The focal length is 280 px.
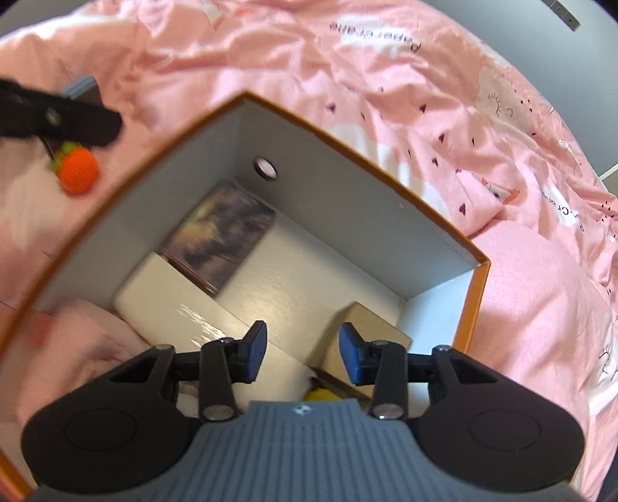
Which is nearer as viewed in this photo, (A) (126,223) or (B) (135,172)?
(B) (135,172)

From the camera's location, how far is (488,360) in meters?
0.20

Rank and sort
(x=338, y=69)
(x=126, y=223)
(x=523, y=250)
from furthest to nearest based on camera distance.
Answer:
1. (x=338, y=69)
2. (x=523, y=250)
3. (x=126, y=223)

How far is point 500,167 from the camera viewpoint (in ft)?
1.22

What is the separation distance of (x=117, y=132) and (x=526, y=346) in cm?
31.9

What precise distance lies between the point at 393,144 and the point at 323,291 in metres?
0.18

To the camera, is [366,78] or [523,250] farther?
[366,78]

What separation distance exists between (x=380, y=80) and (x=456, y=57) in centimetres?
22.9

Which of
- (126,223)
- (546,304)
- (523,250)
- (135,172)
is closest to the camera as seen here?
(135,172)

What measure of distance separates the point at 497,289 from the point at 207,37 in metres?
0.46

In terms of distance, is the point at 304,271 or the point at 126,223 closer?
the point at 126,223

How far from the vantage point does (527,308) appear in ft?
0.67

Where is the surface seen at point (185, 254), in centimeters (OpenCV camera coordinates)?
(-9.5, -0.5, 22.0)

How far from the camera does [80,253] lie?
0.424 ft

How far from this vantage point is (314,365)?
20.6 cm

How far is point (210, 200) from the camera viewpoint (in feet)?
0.80

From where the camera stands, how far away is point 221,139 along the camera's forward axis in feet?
0.67

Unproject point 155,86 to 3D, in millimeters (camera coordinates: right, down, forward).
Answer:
(-166, -194, 249)

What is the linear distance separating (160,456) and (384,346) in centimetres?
7.8

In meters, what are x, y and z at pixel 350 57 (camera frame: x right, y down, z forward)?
(0.080, -0.345, 0.400)

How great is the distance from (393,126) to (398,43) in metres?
0.21

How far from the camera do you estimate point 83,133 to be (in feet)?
0.28

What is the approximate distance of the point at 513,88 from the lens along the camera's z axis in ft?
1.66
